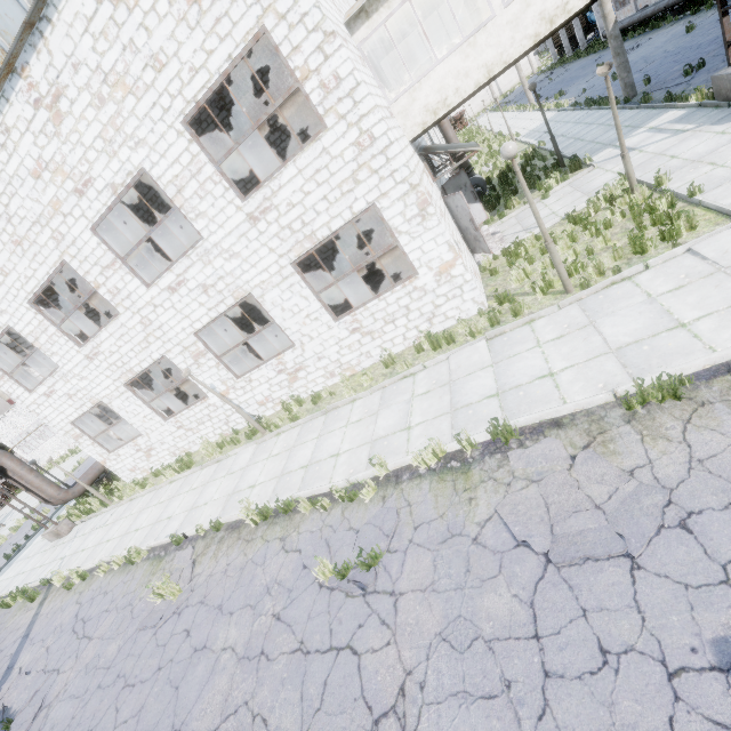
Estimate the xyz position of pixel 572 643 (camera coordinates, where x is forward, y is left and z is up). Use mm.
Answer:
(3639, -2064, -2769)

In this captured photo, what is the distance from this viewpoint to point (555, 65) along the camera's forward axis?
5081 centimetres

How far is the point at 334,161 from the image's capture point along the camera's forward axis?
8523 millimetres

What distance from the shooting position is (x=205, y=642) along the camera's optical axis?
6.67 meters

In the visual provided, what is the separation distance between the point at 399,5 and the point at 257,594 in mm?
13346

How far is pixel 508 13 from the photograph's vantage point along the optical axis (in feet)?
28.0

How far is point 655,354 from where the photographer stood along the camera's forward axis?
5.64 meters

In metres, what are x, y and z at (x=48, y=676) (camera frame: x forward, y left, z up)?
(8.90, 7.72, -7.58)

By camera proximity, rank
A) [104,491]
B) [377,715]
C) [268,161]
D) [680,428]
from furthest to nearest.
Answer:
1. [104,491]
2. [268,161]
3. [680,428]
4. [377,715]

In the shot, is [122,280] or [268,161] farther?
[268,161]

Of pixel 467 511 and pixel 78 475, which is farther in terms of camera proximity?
pixel 78 475

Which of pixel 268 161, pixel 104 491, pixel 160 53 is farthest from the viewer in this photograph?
pixel 104 491

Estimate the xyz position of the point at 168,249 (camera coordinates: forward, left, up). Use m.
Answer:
(20.83, 11.23, 6.61)

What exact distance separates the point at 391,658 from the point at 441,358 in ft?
20.4

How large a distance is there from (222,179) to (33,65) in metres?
4.71

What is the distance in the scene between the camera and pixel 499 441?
20.2ft

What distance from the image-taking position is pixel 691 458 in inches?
168

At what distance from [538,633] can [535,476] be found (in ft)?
6.44

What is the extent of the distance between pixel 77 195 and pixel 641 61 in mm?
30430

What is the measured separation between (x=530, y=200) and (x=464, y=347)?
11.2 ft

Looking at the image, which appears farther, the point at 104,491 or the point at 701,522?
the point at 104,491

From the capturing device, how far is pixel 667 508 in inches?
158

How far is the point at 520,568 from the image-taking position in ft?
14.6
